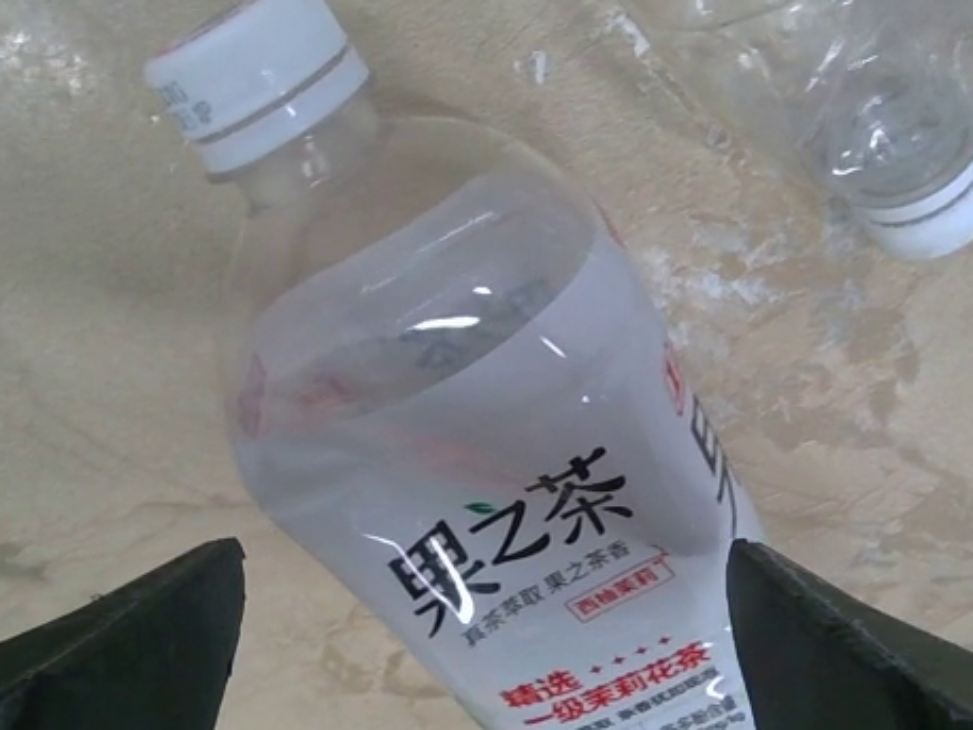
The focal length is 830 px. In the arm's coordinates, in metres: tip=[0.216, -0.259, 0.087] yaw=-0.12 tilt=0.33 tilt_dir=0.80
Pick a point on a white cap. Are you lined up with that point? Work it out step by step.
White cap: at (929, 228)
Spot straight below the gripper: (483, 554)
Gap right in the image: about 0.107 m
Gap up in the image: about 0.037 m
Image right, in the arm's axes = (cos(yaw), sin(yaw)) = (cos(-0.12), sin(-0.12)) = (0.993, -0.120)
Image up, in the arm's axes = (-sin(yaw), cos(yaw)) = (0.120, 0.993)
Move = gap right * image right + gap up * image up = 0.107 * (0.993, -0.120) + 0.037 * (0.120, 0.993) = (0.111, 0.024) m
Target = tip + move = (0.216, -0.259) + (0.111, 0.024) = (0.327, -0.235) m
Distance to move = sqrt(0.111^2 + 0.024^2) = 0.114 m
Lined up (within 0.02 m)? 0.114 >= 0.02, so no
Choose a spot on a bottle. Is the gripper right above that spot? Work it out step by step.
Bottle: at (465, 416)
Spot straight below the gripper: (483, 554)
Gap right in the image: about -0.002 m
Gap up in the image: about 0.029 m
Image right, in the arm's axes = (cos(yaw), sin(yaw)) = (cos(-0.12), sin(-0.12)) = (0.993, -0.120)
Image up, in the arm's axes = (-sin(yaw), cos(yaw)) = (0.120, 0.993)
Move = gap right * image right + gap up * image up = -0.002 * (0.993, -0.120) + 0.029 * (0.120, 0.993) = (0.001, 0.029) m
Target = tip + move = (0.216, -0.259) + (0.001, 0.029) = (0.217, -0.230) m
Distance to move = sqrt(0.001^2 + 0.029^2) = 0.029 m
Lined up (within 0.02 m)? 0.029 >= 0.02, so no
